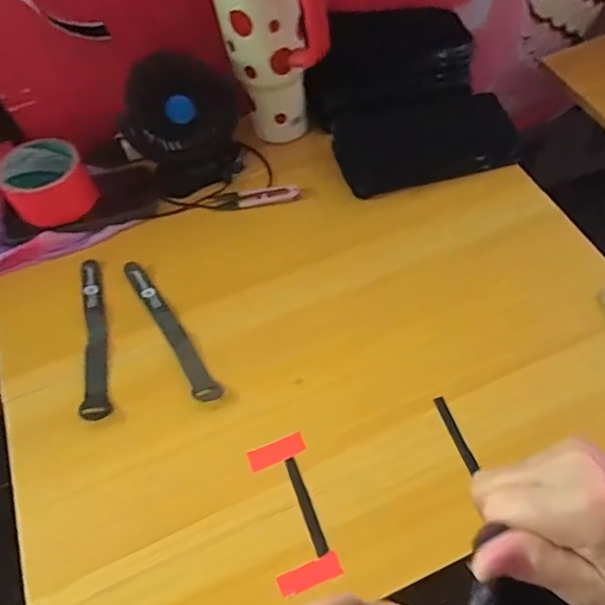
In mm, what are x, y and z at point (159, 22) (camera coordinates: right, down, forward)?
(-151, -299, 622)

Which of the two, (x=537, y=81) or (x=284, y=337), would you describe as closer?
(x=284, y=337)

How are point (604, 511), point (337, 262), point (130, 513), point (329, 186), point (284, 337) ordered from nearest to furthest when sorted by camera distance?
point (604, 511), point (130, 513), point (284, 337), point (337, 262), point (329, 186)

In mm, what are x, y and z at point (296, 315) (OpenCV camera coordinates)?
(-5, 15, 537)

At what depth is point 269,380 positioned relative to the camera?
498mm

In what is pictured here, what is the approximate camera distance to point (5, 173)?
2.075 feet

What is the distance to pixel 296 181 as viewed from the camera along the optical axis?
0.64 meters

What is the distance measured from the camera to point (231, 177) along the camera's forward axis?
660mm

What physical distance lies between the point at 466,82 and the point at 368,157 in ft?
0.61

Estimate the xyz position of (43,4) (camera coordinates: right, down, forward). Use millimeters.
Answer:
(-246, -284, 566)

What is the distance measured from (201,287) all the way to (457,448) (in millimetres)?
305

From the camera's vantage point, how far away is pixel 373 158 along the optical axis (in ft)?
2.00

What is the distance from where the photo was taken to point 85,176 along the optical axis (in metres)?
0.64

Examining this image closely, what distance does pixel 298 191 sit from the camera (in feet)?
2.08

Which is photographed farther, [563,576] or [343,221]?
[343,221]

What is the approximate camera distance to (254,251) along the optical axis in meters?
0.58

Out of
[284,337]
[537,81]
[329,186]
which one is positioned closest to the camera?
[284,337]

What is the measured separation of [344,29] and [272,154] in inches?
6.53

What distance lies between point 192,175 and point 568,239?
428 mm

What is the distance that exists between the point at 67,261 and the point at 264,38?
314 millimetres

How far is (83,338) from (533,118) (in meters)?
0.73

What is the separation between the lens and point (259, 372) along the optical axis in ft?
1.64

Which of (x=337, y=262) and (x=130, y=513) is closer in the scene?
(x=130, y=513)
